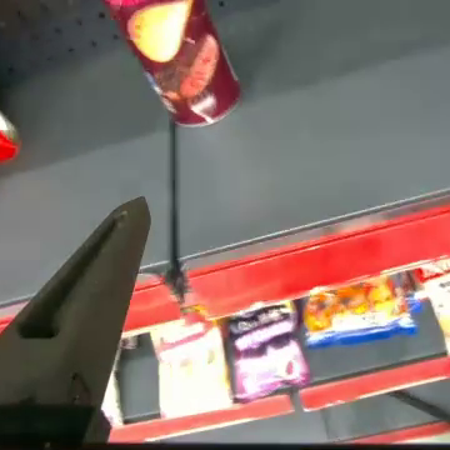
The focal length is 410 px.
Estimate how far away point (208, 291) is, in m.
0.27
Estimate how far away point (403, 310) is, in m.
0.60
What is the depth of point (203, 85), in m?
0.31
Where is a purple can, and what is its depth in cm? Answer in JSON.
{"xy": [180, 56], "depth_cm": 28.6}
